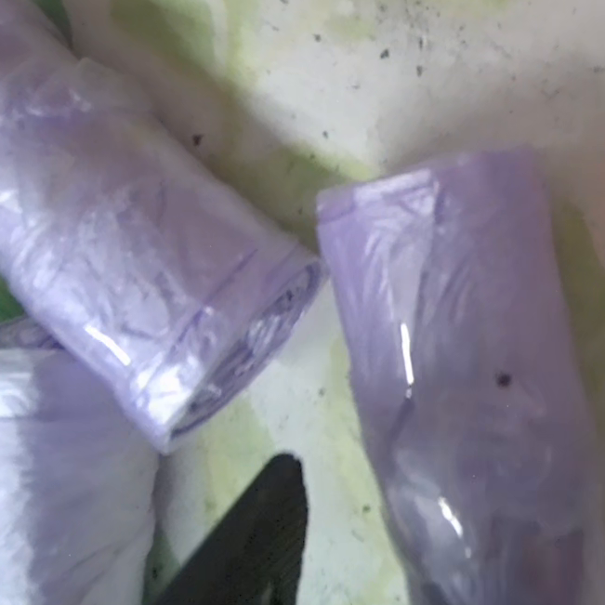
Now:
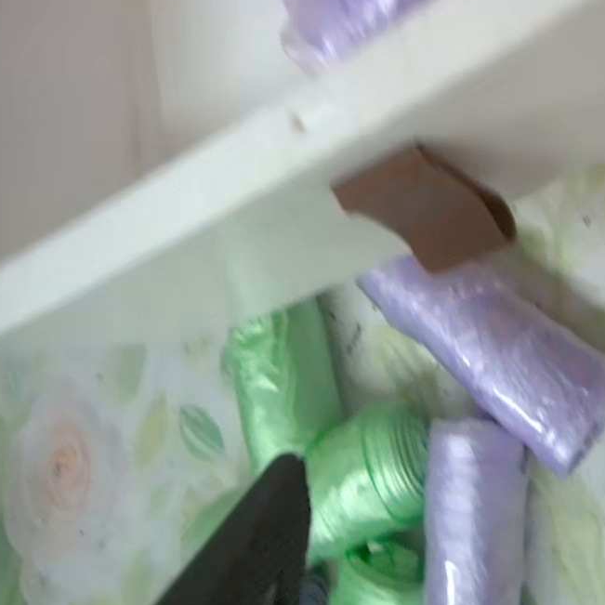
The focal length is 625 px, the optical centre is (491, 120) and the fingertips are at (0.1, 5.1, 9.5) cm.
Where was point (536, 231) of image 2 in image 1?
[199, 7]
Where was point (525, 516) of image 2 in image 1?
[155, 462]
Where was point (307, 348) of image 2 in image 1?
out of view
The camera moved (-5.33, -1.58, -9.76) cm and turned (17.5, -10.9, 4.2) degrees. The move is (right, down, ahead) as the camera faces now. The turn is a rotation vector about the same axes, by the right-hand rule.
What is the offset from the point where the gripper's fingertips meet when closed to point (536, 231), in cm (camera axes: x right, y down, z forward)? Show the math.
In image 1: (199, 7)
Lens distortion: small
With the camera's turn undone = (199, 7) rotated by (-17.5, 10.9, -4.2) degrees = (335, 217)
Parallax in x = 335 - 536 = -201 px
Pixels from centre = 335 - 491 = -156 px
Depth = (focal length * move right - pixels from centre * move ahead) / parallax = (625 * (-5.33) - (-156) * (-9.76)) / (-201) = (-3331.25 - 1522.56) / (-201) = -4853.81 / (-201) = 24.1 cm
Right of the camera ≈ 1.7 cm
Down from the camera ≈ 4.0 cm
From the fingertips = (right, down, depth) - fingertips = (1.7, 4.0, 24.1) - (0.1, 5.1, 9.5) = (1.6, -1.1, 14.6) cm
Would the fingertips close on that exact spot? no
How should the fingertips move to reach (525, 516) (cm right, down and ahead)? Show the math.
In image 1: (155, 462)
Lens distortion: small
With the camera's turn undone = (155, 462) rotated by (-17.5, 10.9, -4.2) degrees = (269, 747)
Parallax in x = 269 - 525 = -256 px
Pixels from centre = 269 - 491 = -222 px
Depth = (focal length * move right - pixels from centre * move ahead) / parallax = (625 * (-5.33) - (-222) * (-9.76)) / (-256) = (-3331.25 - 2166.72) / (-256) = -5497.97 / (-256) = 21.5 cm
Right of the camera ≈ 1.2 cm
Down from the camera ≈ 12.7 cm
From the fingertips = (right, down, depth) - fingertips = (1.2, 12.7, 21.5) - (0.1, 5.1, 9.5) = (1.1, 7.6, 12.0) cm
Would the fingertips close on that exact spot? no
